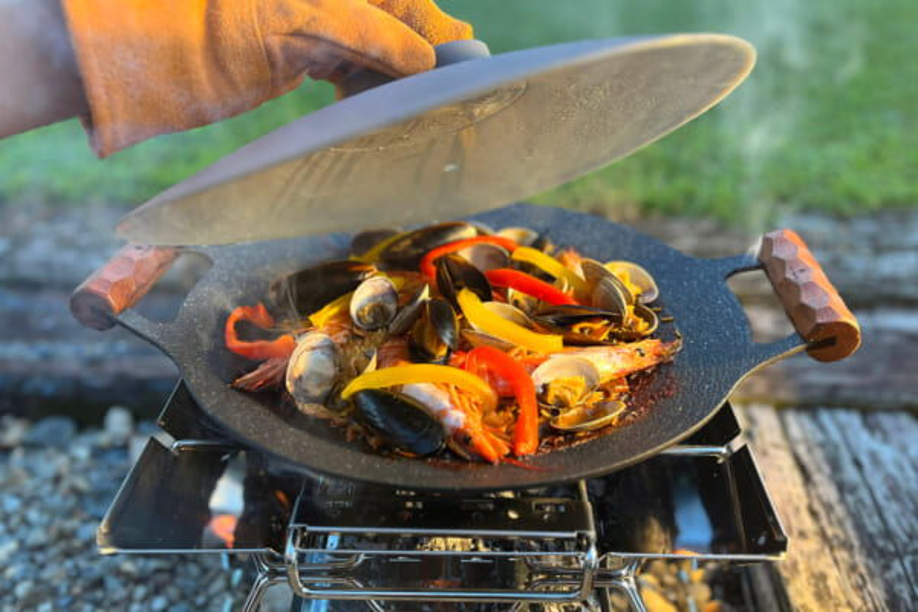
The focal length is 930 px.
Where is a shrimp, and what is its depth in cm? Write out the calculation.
Location: (628, 357)
Edge pixels: (563, 354), (681, 349)
Apparent size = √((681 - 563)² + (354 - 349)²) = 118 px
Actual size ≈ 6.4 cm
Distance = focal length · actual size / apparent size = 930 · 6.4 / 118 = 50.4 cm
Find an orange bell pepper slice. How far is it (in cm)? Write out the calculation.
Location: (519, 389)
Edge pixels: (487, 346), (537, 447)
Apparent size = √((537 - 487)² + (447 - 346)²) = 113 px
Actual size ≈ 5.9 cm
Distance = focal length · actual size / apparent size = 930 · 5.9 / 113 = 48.6 cm
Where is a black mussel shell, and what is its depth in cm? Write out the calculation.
Location: (317, 286)
Edge pixels: (273, 302), (375, 266)
Apparent size = √((375 - 273)² + (302 - 266)²) = 108 px
Actual size ≈ 6.4 cm
Distance = focal length · actual size / apparent size = 930 · 6.4 / 108 = 55.1 cm
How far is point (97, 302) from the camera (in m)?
0.523
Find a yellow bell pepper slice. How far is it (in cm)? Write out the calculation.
Location: (423, 377)
Edge pixels: (352, 380), (493, 389)
Apparent size = √((493 - 352)² + (389 - 380)²) = 141 px
Actual size ≈ 7.3 cm
Distance = focal length · actual size / apparent size = 930 · 7.3 / 141 = 48.1 cm
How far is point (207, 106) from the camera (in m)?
0.439
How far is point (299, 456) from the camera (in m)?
0.447
